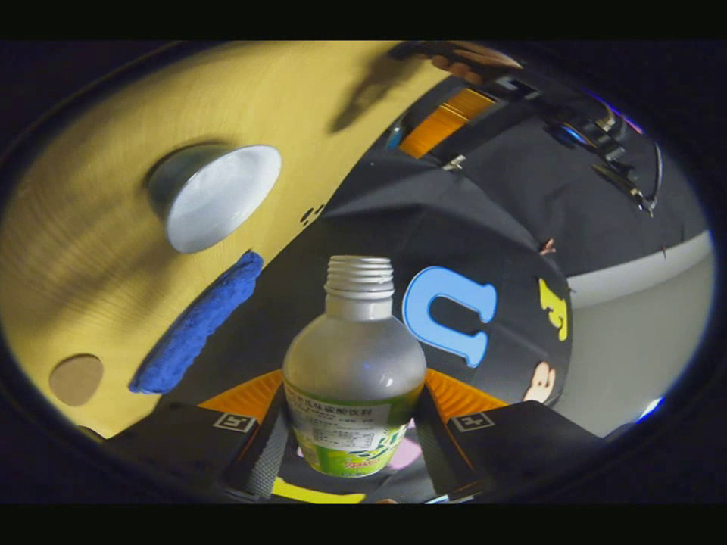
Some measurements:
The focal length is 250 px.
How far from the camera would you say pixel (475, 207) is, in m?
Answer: 0.578 metres
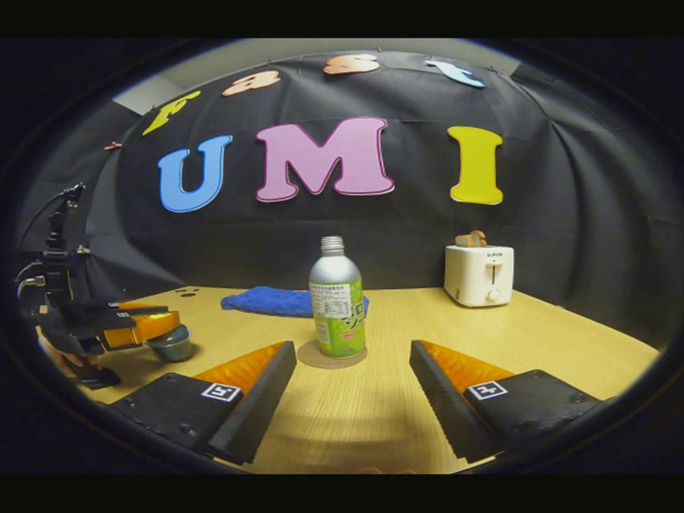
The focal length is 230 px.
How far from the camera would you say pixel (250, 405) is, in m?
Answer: 0.064 metres
